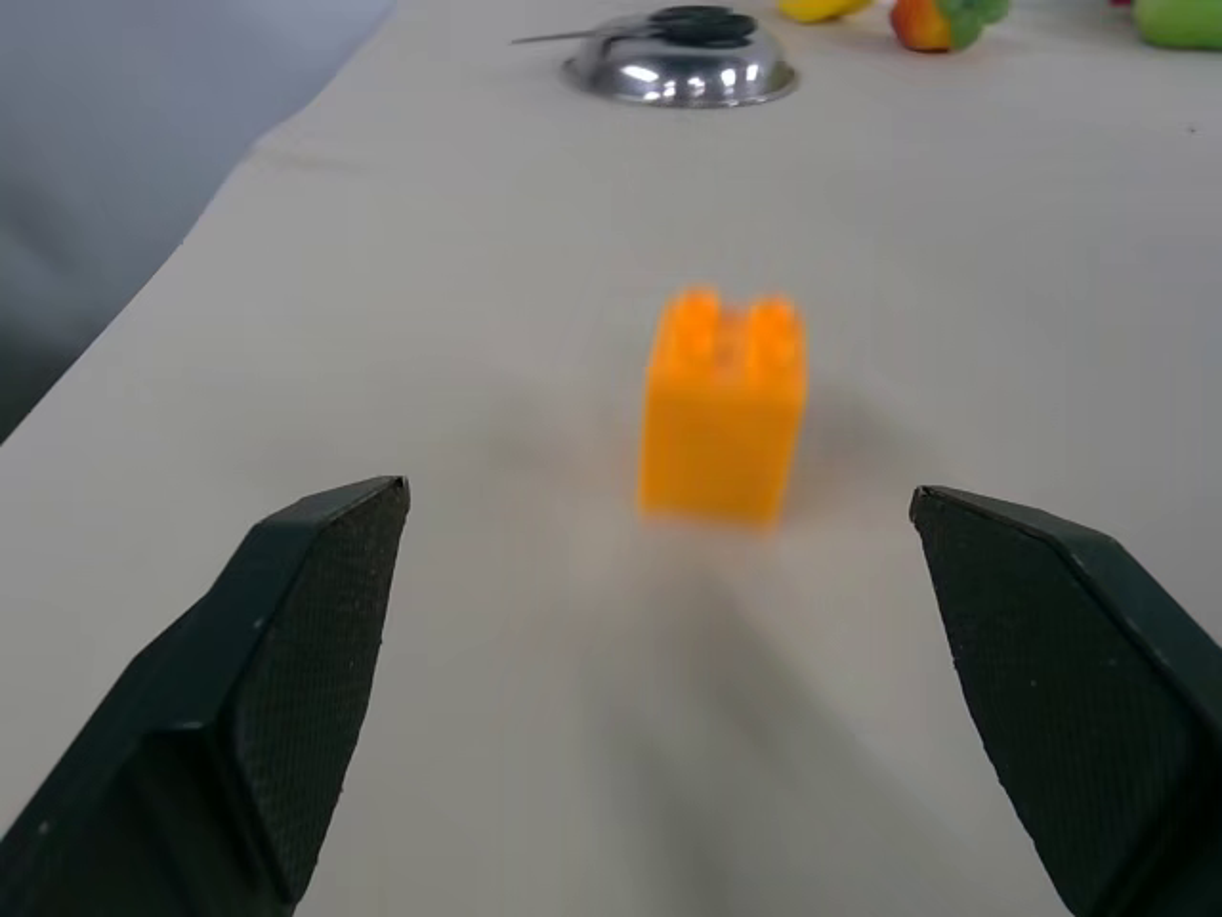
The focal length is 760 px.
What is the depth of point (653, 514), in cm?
17.3
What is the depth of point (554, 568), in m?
0.161
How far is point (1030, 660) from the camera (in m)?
0.075
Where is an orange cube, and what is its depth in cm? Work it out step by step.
Pixel: (724, 407)
Opposite edges: (709, 521), (735, 308)
Size in pixels = sqrt((735 - 709)^2 + (521 - 308)^2) = 215 px
Real size ≈ 4.9 cm
Distance from the camera = focal length * real size / size in pixels = 760 * 4.9 / 215 = 17.3 cm
